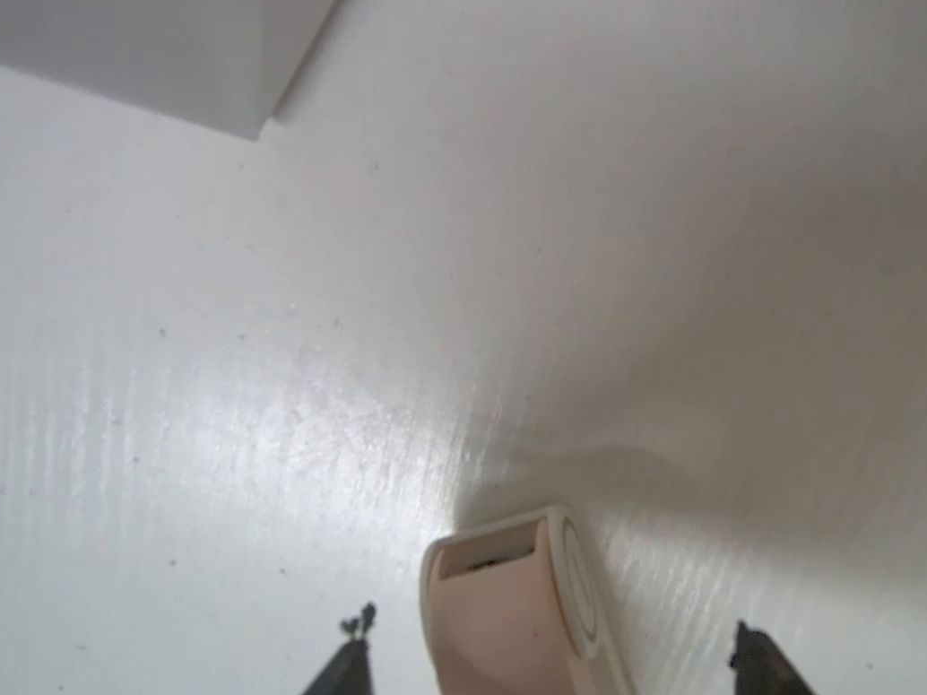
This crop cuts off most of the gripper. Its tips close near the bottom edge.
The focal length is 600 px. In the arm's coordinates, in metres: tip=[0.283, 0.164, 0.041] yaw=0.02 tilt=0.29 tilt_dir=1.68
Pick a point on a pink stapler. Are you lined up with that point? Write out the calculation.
Pink stapler: at (509, 645)
Where the gripper would land: (549, 655)
Gap right in the picture: about -0.007 m
Gap up in the picture: about 0.001 m
Picture right, in the arm's axes = (cos(yaw), sin(yaw)) = (cos(0.02), sin(0.02)) = (1.000, 0.020)
Picture up, in the arm's axes = (-sin(yaw), cos(yaw)) = (-0.020, 1.000)
Move = gap right * picture right + gap up * picture up = -0.007 * (1.000, 0.020) + 0.001 * (-0.020, 1.000) = (-0.007, 0.001) m
New position = tip + move = (0.283, 0.164) + (-0.007, 0.001) = (0.276, 0.165) m
Length of the move = sqrt((-0.007)^2 + 0.001^2) = 0.007 m
Lined up (within 0.02 m)? 0.007 < 0.02, so yes
